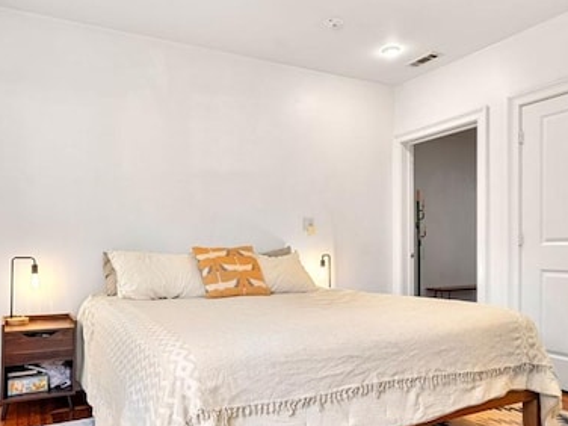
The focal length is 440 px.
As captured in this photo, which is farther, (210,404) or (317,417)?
(317,417)

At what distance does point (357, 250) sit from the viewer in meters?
4.38

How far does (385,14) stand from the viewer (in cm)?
327

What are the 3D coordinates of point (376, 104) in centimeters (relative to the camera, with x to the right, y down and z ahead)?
(90, -106, 463)

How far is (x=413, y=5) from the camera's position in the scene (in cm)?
317

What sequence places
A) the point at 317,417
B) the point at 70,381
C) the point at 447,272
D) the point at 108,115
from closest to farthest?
the point at 317,417 < the point at 70,381 < the point at 108,115 < the point at 447,272

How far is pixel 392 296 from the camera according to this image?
9.30 feet

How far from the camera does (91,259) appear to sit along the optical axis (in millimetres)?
3036

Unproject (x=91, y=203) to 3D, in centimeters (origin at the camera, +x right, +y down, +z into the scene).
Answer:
(-141, -7, 308)

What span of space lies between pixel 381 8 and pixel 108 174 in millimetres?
2235

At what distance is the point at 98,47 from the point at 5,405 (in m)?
2.53

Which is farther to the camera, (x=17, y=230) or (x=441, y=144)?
(x=441, y=144)

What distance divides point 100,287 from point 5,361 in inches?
33.3

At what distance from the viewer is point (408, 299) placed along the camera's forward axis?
105 inches

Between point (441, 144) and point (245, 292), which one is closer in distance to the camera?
point (245, 292)

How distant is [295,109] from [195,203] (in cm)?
132

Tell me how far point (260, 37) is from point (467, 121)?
189 cm

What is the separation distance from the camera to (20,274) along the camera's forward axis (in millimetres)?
2794

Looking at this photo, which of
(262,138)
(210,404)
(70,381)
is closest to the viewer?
(210,404)

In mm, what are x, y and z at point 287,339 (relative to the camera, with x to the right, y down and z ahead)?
(8, 460, 1576)

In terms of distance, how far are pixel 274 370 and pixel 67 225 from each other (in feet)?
7.17

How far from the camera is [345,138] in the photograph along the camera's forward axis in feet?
14.4

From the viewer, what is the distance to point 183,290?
2.84m
